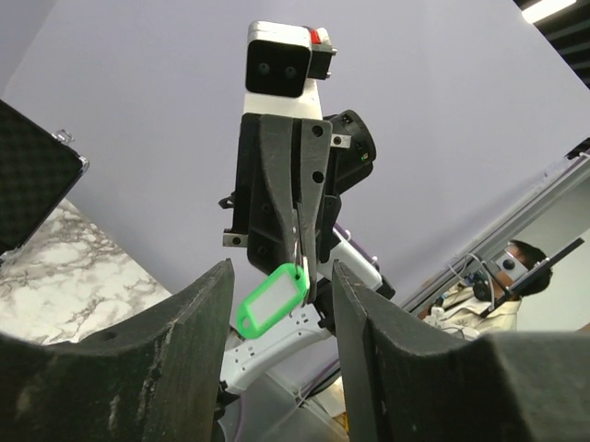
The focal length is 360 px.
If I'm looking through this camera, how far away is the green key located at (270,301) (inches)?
7.1 in.
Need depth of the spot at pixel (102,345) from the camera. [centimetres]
6.5 cm.
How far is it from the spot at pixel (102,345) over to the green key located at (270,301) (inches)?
4.7 in.
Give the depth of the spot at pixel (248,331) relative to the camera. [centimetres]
17.8 cm.
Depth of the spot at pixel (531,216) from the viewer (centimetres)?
73.9 cm.
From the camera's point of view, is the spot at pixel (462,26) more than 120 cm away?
Nope.
